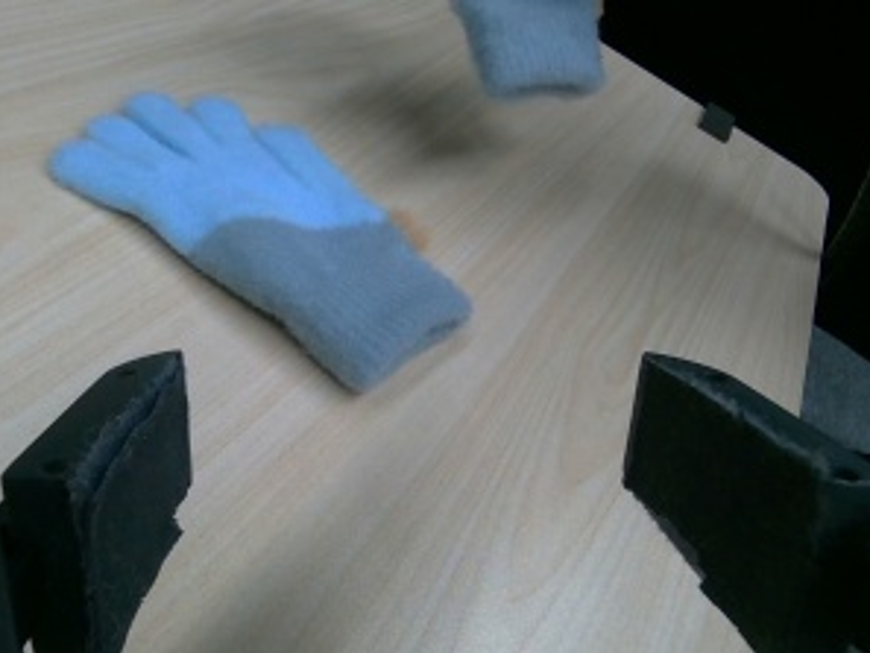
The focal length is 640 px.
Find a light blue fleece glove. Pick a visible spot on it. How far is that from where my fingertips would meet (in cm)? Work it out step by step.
Where the fingertips would meet: at (412, 387), depth ≈ 11.2 cm
Light blue fleece glove: at (534, 36), depth ≈ 21.5 cm
Forward = object depth - fingertip depth = 21.5 - 11.2 = 10.3 cm
Right of the fingertips ≈ 5.2 cm
Down from the fingertips ≈ -11.4 cm
Total distance = √(forward² + right² + down²) = √(10.3² + 5.2² + (-11.4)²) = 16.2 cm
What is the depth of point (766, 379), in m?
0.25
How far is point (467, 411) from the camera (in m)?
0.19
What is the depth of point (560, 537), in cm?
17.0
